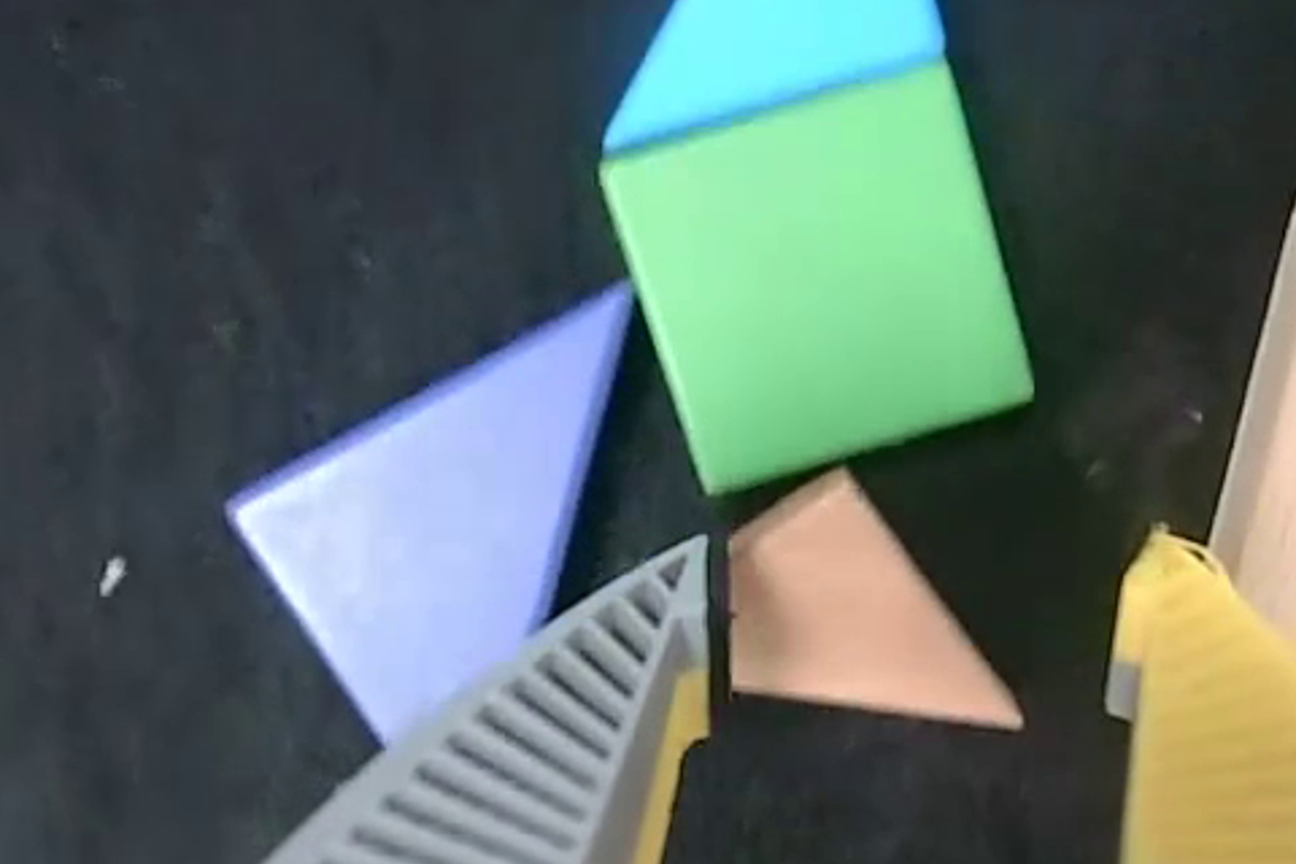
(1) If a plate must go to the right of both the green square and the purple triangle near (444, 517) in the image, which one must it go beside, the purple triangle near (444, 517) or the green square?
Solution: The green square
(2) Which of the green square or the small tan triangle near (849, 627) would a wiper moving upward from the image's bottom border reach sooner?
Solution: The small tan triangle
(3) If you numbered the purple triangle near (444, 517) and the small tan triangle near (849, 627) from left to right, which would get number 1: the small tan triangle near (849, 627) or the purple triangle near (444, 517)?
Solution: The purple triangle
